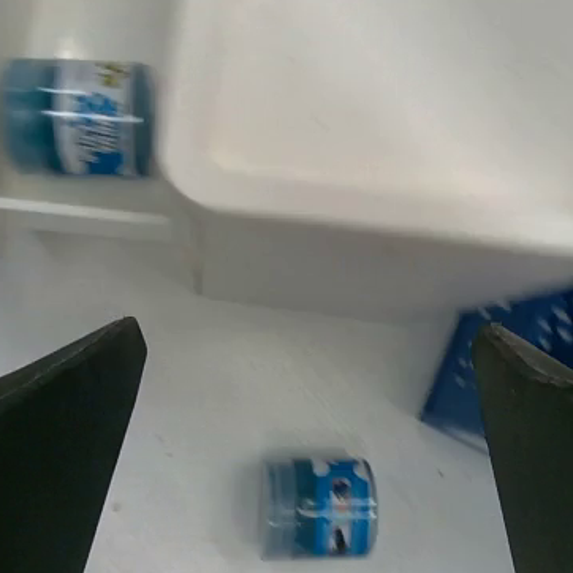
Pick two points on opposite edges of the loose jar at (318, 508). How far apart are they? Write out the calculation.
Actual size ≈ 6.2 cm
Edge pixels: (318, 455), (318, 556)
Apparent size = 556 - 455 = 101 px
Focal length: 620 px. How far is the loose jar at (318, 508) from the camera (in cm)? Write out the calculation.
Depth = focal length · actual size / apparent size = 620 · 6.2 / 101 = 38.1 cm
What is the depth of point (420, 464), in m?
0.470
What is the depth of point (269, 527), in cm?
38.7
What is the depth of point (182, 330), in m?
0.450
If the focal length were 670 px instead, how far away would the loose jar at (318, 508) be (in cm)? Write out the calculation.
Depth = focal length · actual size / apparent size = 670 · 6.2 / 101 = 41.1 cm
